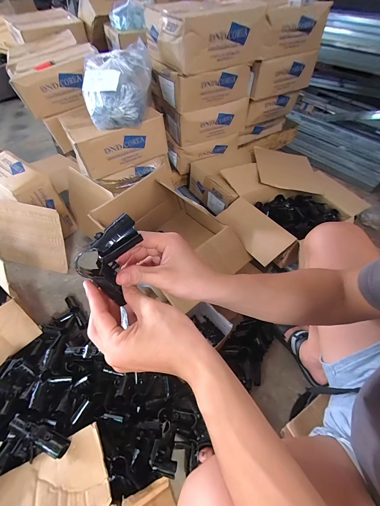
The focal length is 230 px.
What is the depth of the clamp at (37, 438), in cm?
48.0
